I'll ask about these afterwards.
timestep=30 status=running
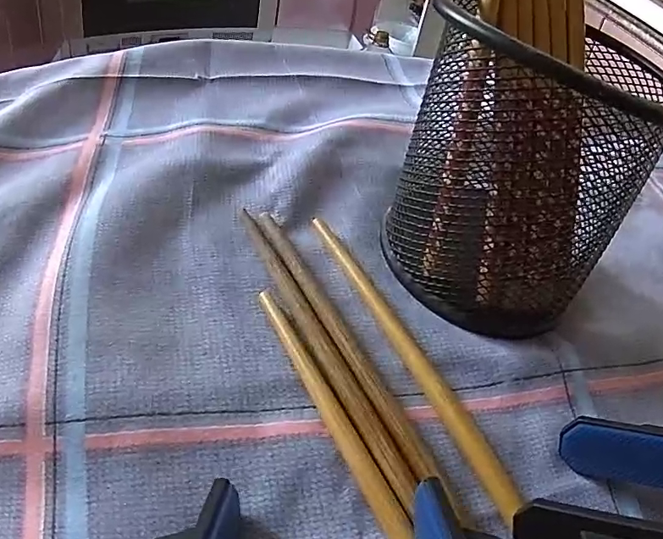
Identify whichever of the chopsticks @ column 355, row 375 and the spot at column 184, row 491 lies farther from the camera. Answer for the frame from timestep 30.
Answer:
The chopsticks @ column 355, row 375
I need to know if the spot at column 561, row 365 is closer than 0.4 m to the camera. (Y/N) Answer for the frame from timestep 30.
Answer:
Y
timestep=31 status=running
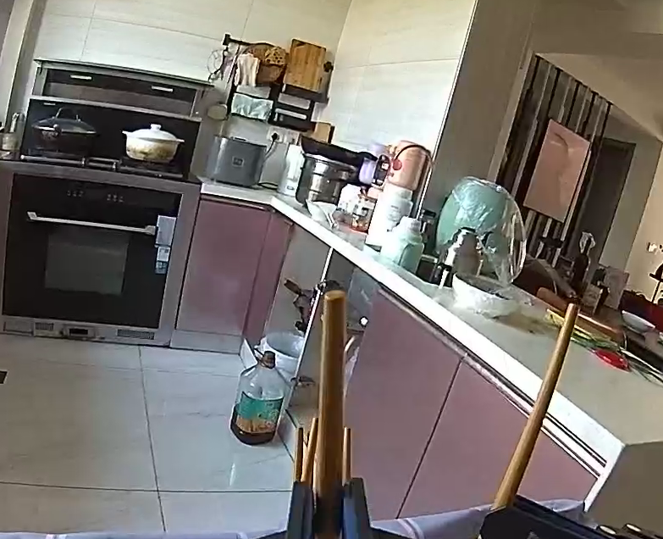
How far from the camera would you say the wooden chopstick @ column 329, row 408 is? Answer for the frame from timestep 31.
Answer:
0.120 m
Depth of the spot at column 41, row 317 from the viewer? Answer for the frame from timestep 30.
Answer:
0.146 m
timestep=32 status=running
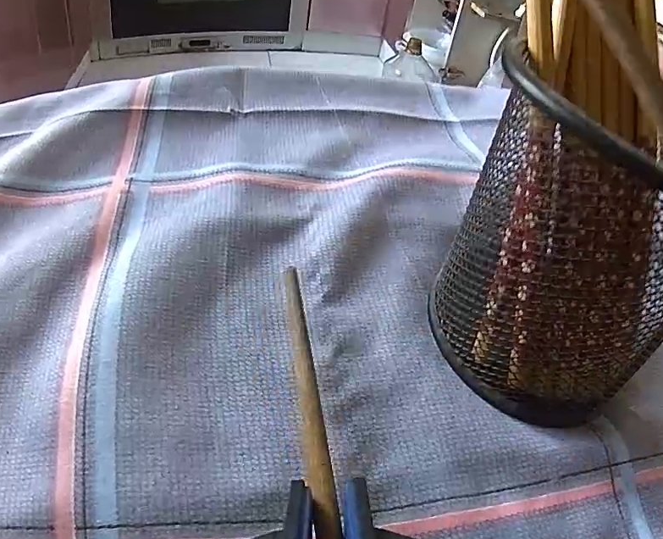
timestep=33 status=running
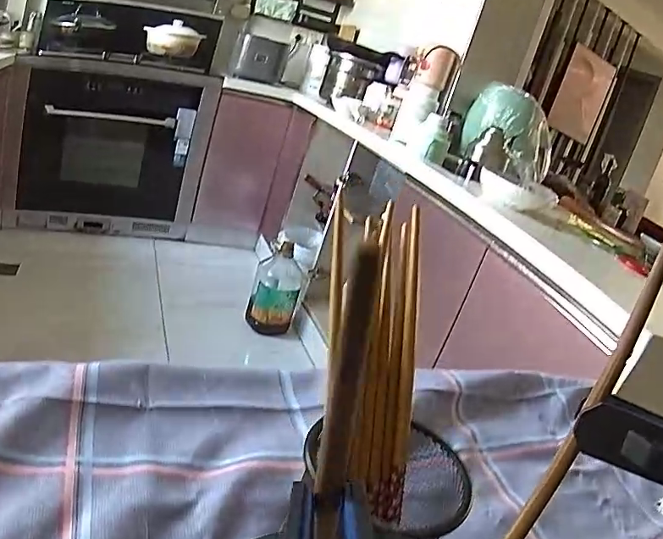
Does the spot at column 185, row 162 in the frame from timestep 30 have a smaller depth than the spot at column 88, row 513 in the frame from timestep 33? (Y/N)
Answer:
Y
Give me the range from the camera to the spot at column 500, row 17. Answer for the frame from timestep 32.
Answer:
1.411 m
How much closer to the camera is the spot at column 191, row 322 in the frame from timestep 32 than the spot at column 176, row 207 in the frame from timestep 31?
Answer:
2.011 m
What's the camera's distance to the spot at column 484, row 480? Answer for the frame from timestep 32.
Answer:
0.139 m
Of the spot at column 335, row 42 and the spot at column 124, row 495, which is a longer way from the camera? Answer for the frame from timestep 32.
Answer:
The spot at column 335, row 42
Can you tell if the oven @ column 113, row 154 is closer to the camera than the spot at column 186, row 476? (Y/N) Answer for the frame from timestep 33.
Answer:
N
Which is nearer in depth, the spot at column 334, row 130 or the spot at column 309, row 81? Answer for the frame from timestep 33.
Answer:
The spot at column 334, row 130
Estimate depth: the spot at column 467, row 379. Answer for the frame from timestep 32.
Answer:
0.164 m
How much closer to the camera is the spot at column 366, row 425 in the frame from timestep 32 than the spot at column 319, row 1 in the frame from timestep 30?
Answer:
1.924 m
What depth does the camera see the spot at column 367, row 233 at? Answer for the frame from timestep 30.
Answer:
0.200 m
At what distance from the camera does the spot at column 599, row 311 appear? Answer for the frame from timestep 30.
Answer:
0.193 m
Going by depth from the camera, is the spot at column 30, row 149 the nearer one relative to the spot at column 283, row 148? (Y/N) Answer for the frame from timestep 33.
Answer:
Y
